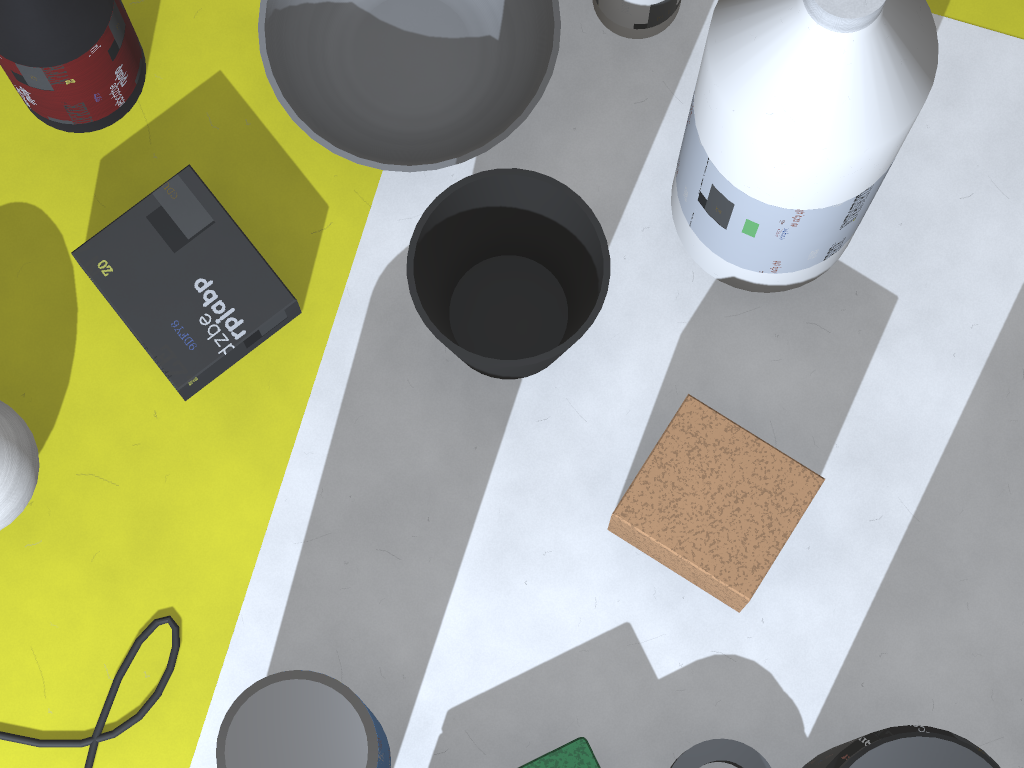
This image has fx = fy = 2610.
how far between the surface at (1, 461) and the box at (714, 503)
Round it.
12 inches

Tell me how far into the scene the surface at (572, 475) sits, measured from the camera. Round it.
47 inches

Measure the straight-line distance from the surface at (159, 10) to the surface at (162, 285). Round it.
6 inches

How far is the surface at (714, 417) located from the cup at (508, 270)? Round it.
5 inches

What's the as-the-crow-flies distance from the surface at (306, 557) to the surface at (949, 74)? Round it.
15 inches

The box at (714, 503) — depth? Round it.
45 inches

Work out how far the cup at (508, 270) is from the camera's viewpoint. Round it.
48 inches

